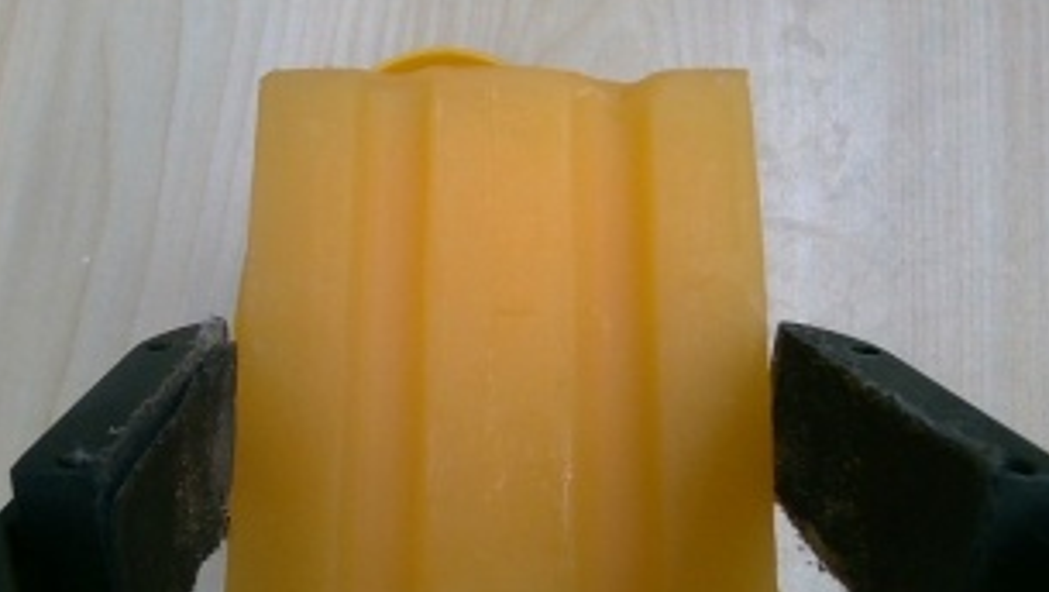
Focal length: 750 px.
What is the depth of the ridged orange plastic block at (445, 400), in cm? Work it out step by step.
Actual size ≈ 6.3 cm
Opposite edges: (239, 400), (765, 400)
Apparent size = 765 − 239 = 526 px
Depth = focal length × actual size / apparent size = 750 × 6.3 / 526 = 9.0 cm
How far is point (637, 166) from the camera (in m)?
0.103
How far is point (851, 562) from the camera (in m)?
0.080
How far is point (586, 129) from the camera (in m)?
0.104
